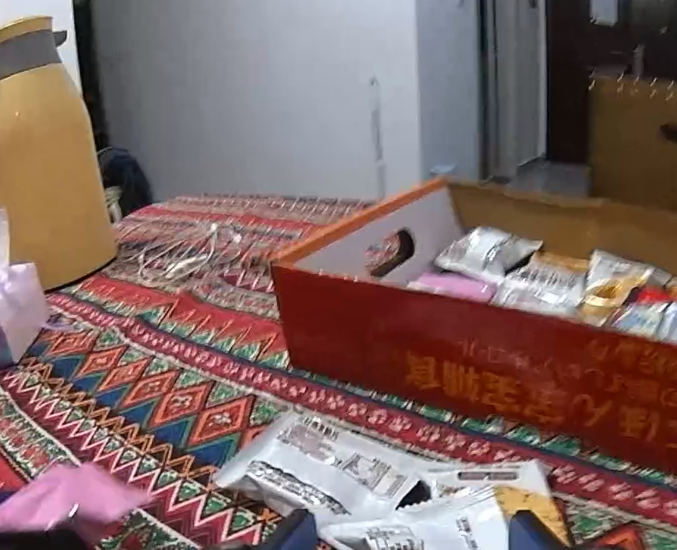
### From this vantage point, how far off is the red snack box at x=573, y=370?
The camera sees the red snack box at x=573, y=370 at a depth of 22.0 centimeters.

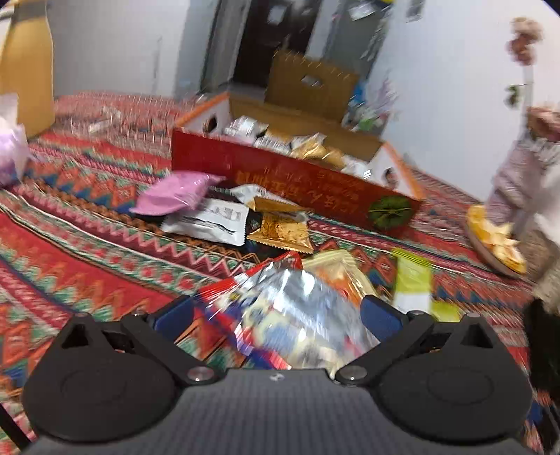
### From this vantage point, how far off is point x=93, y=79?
The camera sees point x=93, y=79 at a depth of 211.7 centimeters.

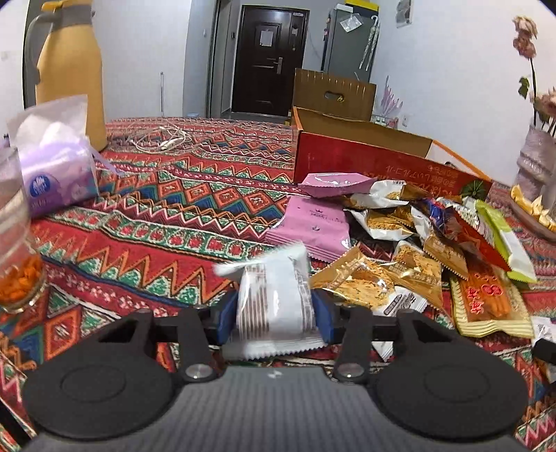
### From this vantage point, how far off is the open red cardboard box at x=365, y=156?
The camera sees the open red cardboard box at x=365, y=156 at a depth of 30.1 centimeters.

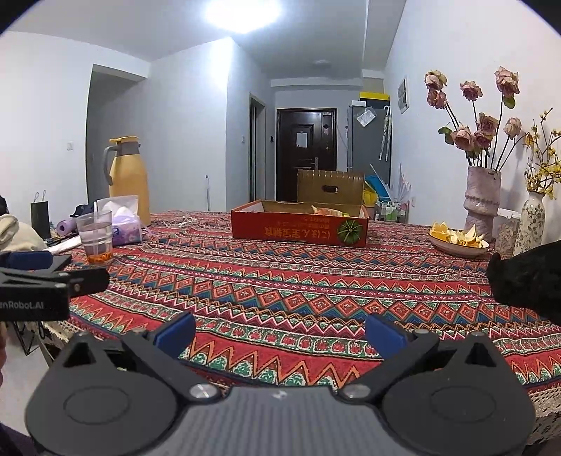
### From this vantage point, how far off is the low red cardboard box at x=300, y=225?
The camera sees the low red cardboard box at x=300, y=225 at a depth of 59.3 centimeters.

